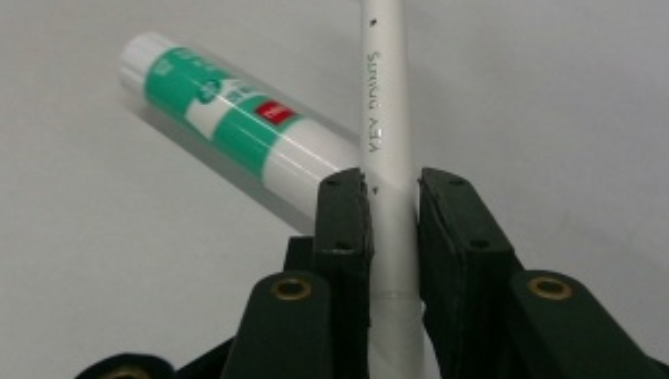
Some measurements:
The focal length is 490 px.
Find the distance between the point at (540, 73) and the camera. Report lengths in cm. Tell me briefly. Depth: 17.5 centimeters.
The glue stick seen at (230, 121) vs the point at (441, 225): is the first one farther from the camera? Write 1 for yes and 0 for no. 1
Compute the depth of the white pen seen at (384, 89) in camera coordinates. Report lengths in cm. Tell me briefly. Roughly 9.8 centimeters.
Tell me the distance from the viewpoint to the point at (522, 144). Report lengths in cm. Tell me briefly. The point at (522, 144) sits about 16.3 centimeters away.
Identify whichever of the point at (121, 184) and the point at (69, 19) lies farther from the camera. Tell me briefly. I'd go with the point at (69, 19).
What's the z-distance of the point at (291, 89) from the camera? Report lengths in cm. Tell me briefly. It's 18.5 centimeters away.
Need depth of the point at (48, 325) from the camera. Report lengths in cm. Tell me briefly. Around 15.4 centimeters.
